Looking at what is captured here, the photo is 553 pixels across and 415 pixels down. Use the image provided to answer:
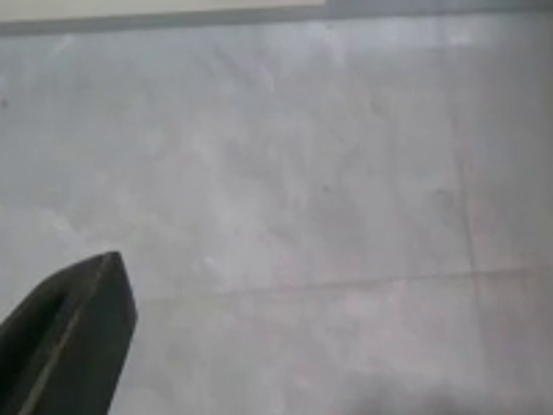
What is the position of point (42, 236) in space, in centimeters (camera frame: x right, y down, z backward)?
(-21.2, 3.0, -86.3)

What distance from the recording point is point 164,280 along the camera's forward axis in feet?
2.78

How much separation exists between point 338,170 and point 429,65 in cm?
14.9

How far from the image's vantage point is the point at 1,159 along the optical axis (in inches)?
34.95

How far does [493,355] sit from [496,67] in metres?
0.30

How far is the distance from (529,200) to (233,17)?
0.34 m

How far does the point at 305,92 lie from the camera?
2.988ft

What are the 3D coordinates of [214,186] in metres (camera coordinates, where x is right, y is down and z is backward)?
(-0.056, -0.017, -0.879)

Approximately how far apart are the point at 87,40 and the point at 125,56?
0.134 ft

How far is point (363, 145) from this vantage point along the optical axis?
89.4 centimetres

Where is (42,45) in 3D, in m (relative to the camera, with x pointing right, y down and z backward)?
(-0.220, -0.152, -0.926)

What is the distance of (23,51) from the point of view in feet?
3.03

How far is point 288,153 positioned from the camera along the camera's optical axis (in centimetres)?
89.0

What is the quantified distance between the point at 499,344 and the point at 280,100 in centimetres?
32.0

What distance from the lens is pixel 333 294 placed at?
842 millimetres

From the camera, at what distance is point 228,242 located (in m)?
0.86

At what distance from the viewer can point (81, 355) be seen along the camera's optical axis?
145 mm
